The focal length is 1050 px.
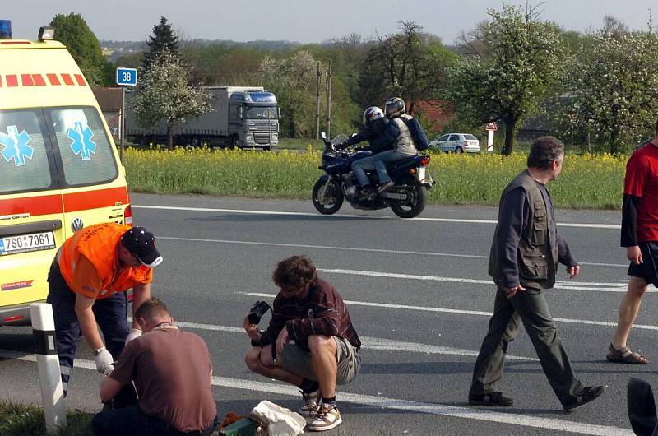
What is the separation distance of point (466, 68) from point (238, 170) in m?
20.5

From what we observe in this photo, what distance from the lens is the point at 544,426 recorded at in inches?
241

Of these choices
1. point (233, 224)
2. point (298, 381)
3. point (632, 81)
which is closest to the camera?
point (298, 381)

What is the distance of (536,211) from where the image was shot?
248 inches

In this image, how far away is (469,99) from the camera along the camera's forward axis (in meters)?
42.9

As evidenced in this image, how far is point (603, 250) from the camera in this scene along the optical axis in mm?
13273

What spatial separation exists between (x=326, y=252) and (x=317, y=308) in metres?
7.09

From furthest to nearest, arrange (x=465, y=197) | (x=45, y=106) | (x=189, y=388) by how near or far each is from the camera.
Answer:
(x=465, y=197) > (x=45, y=106) > (x=189, y=388)

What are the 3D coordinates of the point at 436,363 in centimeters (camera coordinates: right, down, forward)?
(78, 105, 762)

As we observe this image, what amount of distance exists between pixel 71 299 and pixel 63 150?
1.87m

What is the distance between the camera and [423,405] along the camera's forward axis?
660 centimetres

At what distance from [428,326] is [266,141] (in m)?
54.3

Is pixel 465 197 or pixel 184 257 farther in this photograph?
pixel 465 197

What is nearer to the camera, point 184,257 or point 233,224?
point 184,257

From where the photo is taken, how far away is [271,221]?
53.7 ft

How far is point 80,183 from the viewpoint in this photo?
775cm

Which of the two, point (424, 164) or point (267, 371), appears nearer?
point (267, 371)

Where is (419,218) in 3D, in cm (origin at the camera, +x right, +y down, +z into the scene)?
(145, 1, 1670)

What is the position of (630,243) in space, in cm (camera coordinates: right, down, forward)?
(205, 17, 715)

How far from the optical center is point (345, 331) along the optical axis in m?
6.22

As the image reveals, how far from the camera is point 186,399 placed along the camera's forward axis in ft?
17.3

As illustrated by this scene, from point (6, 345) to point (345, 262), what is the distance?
4.92 m

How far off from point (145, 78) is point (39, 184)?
2373 inches
